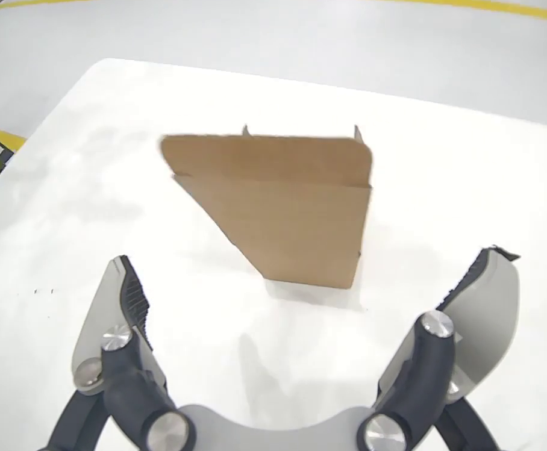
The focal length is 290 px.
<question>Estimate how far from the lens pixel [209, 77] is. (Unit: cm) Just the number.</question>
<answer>40.2</answer>
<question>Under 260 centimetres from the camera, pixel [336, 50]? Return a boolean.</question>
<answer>true</answer>
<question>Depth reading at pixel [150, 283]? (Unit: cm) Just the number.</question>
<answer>28.4</answer>
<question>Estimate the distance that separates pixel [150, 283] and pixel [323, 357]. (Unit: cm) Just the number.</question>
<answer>17.8</answer>
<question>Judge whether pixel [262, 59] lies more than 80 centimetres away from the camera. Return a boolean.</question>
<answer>true</answer>
